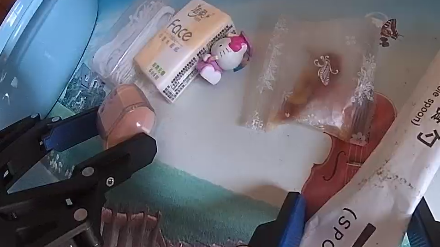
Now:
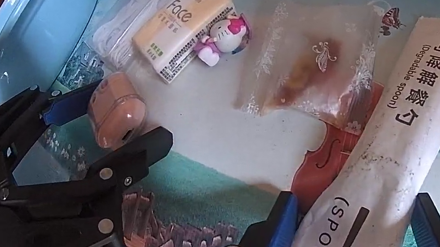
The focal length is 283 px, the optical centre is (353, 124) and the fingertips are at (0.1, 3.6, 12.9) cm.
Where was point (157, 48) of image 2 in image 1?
[159, 68]
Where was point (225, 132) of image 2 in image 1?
[231, 149]
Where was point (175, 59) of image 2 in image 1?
[178, 78]
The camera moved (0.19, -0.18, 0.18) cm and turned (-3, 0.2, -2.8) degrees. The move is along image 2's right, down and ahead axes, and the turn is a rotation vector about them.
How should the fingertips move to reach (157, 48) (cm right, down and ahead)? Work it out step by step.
Match in image 1: (159, 68)
Lens distortion: too large to triangulate
Estimated depth ~ 14.8 cm
Right of the camera ~ -13.0 cm
Down from the camera ~ -5.0 cm
From the fingertips = (right, down, depth) - fingertips = (-13.0, -5.0, 14.8) - (0.1, 3.6, 12.9) = (-13.1, -8.6, 1.9) cm
If I closed now, would that point be between the fingertips? no
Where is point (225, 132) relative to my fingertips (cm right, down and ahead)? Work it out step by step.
Match in image 1: (231, 149)
Lens distortion: too large to triangulate
Estimated depth ~ 15.1 cm
Right of the camera ~ -7.4 cm
Down from the camera ~ 0.5 cm
From the fingertips = (right, down, depth) - fingertips = (-7.4, 0.5, 15.1) - (0.1, 3.6, 12.9) = (-7.5, -3.1, 2.2) cm
If I closed now, would that point be between the fingertips? no
